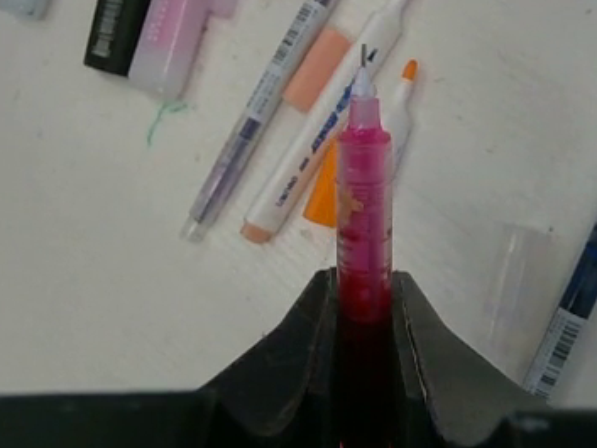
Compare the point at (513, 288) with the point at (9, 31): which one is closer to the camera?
point at (513, 288)
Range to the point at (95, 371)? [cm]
28.3
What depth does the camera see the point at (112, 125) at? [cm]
28.5
